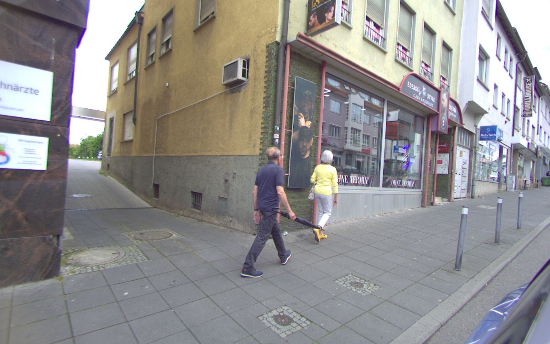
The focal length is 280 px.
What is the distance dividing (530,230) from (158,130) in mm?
11100

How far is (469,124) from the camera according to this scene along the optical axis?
1276 centimetres

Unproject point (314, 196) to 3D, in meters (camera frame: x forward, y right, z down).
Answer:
(5.37, 0.82, 0.50)

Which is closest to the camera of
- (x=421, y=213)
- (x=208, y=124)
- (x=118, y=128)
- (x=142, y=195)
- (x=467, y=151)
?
(x=208, y=124)

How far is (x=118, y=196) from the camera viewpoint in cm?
1079

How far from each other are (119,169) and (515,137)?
2475 centimetres

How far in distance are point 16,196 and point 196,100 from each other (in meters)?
5.25

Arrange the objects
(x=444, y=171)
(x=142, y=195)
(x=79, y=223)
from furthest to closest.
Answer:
1. (x=444, y=171)
2. (x=142, y=195)
3. (x=79, y=223)

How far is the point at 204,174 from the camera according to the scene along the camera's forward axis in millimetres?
7161

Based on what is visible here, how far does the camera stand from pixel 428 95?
8.96 m

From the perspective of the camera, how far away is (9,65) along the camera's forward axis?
2.98 m

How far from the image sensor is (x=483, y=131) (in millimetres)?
13813

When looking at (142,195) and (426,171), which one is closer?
(426,171)

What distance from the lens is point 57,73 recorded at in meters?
3.24

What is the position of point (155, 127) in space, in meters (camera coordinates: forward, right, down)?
(10.07, -4.08, -1.38)

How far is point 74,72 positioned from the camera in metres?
3.42

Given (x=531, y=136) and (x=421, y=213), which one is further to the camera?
(x=531, y=136)

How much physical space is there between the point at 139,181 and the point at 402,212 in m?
9.54

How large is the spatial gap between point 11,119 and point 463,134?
15105mm

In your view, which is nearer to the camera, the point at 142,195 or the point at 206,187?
the point at 206,187

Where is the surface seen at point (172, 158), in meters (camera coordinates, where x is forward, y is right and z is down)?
(8.87, -3.10, -0.29)

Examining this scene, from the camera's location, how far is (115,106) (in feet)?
50.5

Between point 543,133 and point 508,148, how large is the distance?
17.8 m
